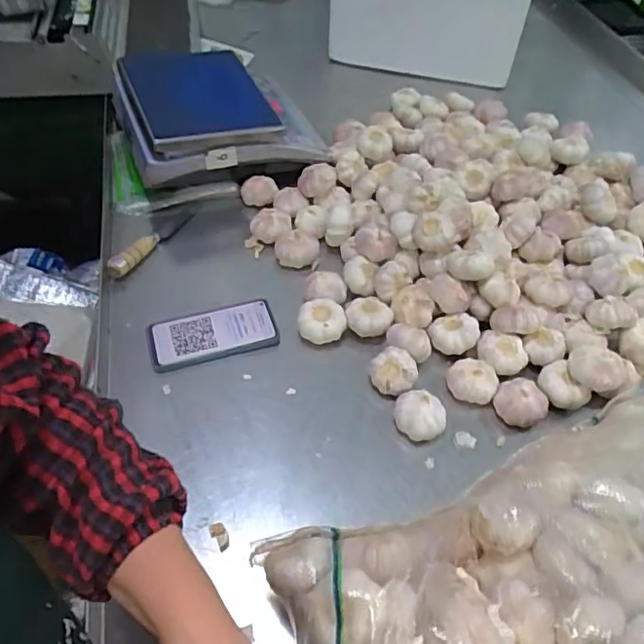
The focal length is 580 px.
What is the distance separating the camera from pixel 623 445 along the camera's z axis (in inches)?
22.13

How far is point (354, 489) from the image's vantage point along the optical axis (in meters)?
0.619

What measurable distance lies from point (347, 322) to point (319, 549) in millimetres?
317

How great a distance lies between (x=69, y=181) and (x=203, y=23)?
1.738ft

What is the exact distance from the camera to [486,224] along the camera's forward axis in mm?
812

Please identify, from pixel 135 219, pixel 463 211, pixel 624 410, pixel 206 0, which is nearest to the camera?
pixel 624 410

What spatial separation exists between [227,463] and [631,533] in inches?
15.67

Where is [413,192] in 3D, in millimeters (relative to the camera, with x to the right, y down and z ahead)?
(127, -180, 802)

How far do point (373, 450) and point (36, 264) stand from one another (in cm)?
72.5

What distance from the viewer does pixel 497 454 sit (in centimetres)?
66.7

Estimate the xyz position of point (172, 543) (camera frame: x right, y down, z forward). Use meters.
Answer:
(-0.093, 0.137, 0.361)

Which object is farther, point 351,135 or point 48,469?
point 351,135

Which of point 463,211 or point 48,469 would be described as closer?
point 48,469

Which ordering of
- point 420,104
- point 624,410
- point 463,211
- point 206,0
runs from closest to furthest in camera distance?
point 624,410 → point 463,211 → point 420,104 → point 206,0

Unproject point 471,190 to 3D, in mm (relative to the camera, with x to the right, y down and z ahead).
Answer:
(220, -194, 853)

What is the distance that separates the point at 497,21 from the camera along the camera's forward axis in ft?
3.427

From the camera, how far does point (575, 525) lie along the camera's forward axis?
0.513m

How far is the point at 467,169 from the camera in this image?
0.865 meters

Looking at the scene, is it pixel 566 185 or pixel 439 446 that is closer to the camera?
pixel 439 446

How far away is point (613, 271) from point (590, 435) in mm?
251

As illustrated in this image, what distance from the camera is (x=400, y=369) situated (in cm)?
69.0

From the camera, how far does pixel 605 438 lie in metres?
0.583

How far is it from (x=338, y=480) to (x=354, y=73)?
2.798 feet
